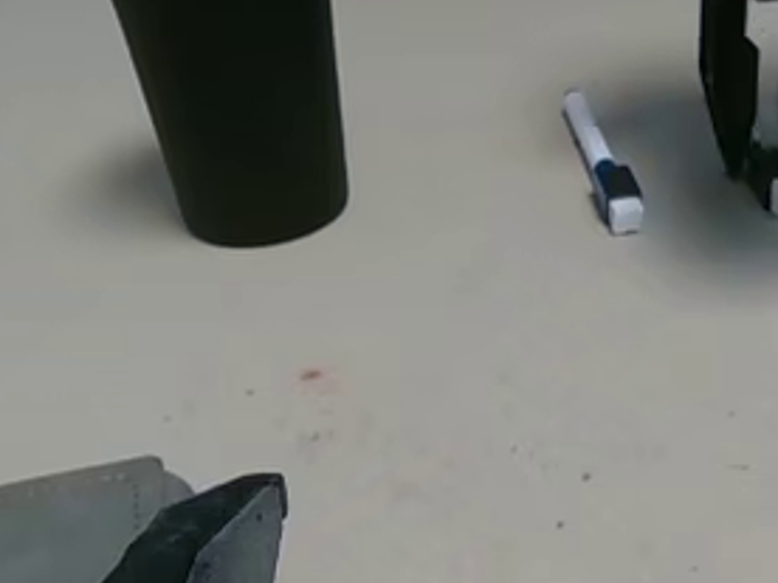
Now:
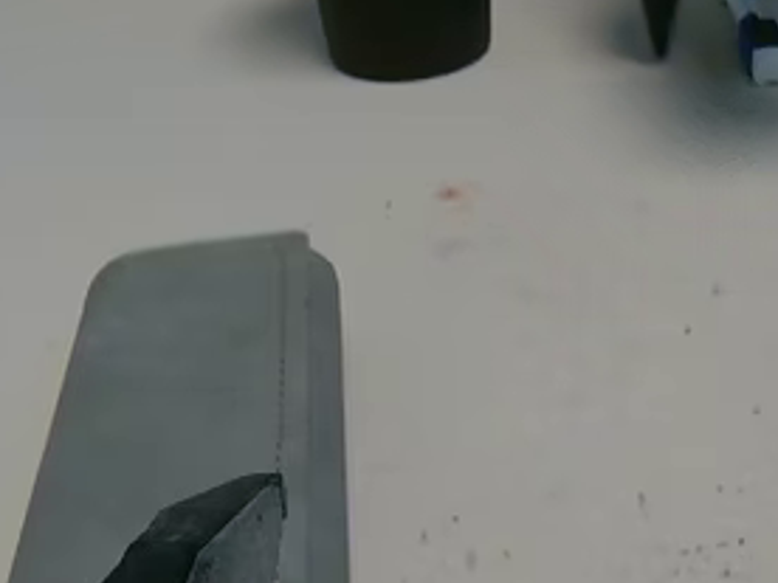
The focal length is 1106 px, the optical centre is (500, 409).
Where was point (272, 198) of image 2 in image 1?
[127, 391]
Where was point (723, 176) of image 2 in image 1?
[587, 339]
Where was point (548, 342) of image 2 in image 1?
[420, 547]
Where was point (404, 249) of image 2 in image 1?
[267, 445]
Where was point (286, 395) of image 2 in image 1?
out of view
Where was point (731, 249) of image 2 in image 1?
[600, 424]
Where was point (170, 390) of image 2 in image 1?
out of view
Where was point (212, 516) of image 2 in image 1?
on the gripper
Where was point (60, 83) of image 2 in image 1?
out of view
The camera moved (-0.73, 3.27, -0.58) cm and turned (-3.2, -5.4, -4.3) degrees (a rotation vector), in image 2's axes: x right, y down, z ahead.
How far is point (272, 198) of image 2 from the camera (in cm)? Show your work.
Same point in image 1: (127, 391)
Lens distortion: small
Without the rotation = (127, 391) rotated by (3.2, 5.4, 4.3) degrees = (243, 307)
Parallax in y = 307 - 198 = 109 px
Pixels from centre = 307 - 409 = -102 px
Depth = (focal length * move down - pixels from centre * move ahead) / parallax = (1106 * 3.27 - (-102) * (-0.58)) / 109 = (3616.62 - 59.16) / 109 = 3557.46 / 109 = 32.6 cm
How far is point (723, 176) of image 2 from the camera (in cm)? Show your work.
Same point in image 1: (587, 339)
Lens distortion: small
Without the rotation = (587, 339) rotated by (3.2, 5.4, 4.3) degrees = (701, 286)
Parallax in y = 286 - 176 = 110 px
Pixels from centre = 286 - 409 = -123 px
Depth = (focal length * move down - pixels from centre * move ahead) / parallax = (1106 * 3.27 - (-123) * (-0.58)) / 110 = (3616.62 - 71.34) / 110 = 3545.28 / 110 = 32.2 cm
